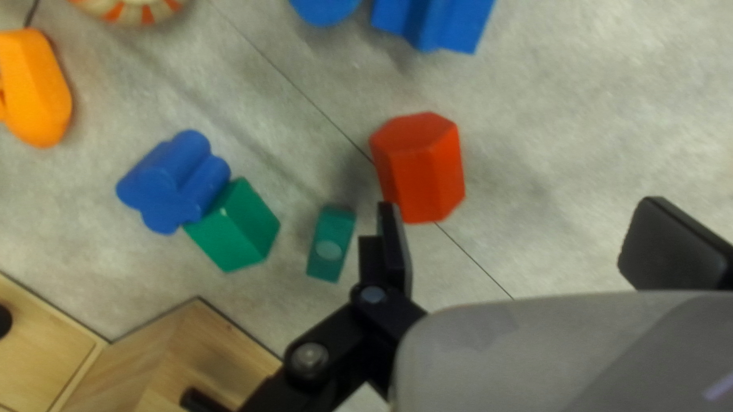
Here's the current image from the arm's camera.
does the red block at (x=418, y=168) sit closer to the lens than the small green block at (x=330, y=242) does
Yep.

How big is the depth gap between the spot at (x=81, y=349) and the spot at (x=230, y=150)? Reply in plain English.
It's 12.5 cm farther away.

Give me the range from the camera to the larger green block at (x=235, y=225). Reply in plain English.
Estimated at 22.4 cm.

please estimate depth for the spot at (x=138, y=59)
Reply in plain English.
Somewhere near 21.0 cm.

